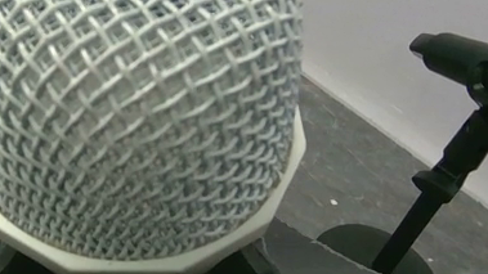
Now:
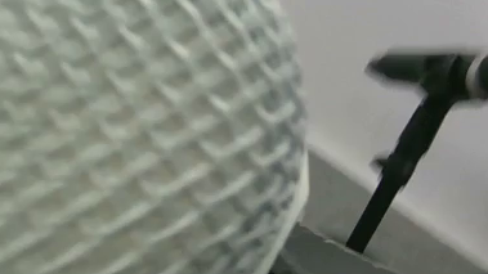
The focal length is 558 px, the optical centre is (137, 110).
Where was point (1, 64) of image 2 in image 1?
moved
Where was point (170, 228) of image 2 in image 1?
moved
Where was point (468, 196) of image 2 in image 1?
out of view
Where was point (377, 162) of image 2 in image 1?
[416, 178]
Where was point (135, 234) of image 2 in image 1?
moved
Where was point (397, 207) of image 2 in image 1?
hidden
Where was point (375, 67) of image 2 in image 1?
[418, 50]
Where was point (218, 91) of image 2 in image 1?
moved
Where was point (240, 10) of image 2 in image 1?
moved
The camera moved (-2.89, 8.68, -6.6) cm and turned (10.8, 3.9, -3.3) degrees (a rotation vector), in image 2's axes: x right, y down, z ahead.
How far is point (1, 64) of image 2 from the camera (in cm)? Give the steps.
In image 1: it moved, so can't triangulate
Depth by eye ≈ 6.5 cm
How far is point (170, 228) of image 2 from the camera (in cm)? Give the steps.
In image 1: it moved, so can't triangulate
Depth by eye ≈ 6.6 cm
